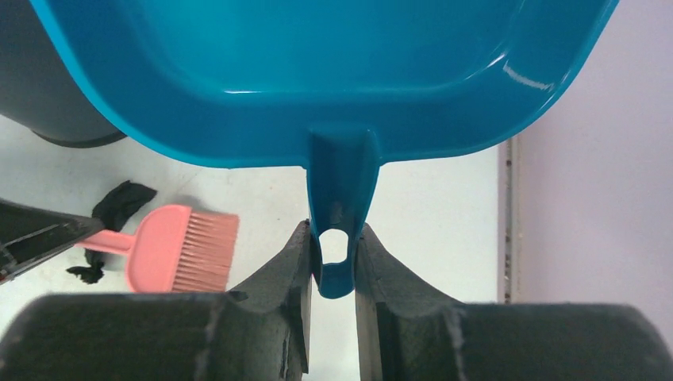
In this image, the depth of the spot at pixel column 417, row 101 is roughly 10.6 centimeters.
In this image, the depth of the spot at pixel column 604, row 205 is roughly 35.0 centimeters.
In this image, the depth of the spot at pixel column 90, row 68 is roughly 7.0 centimeters.
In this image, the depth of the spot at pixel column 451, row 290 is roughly 42.3 centimeters.
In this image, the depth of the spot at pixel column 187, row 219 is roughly 41.4 centimeters.
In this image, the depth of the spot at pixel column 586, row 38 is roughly 8.2 centimeters.
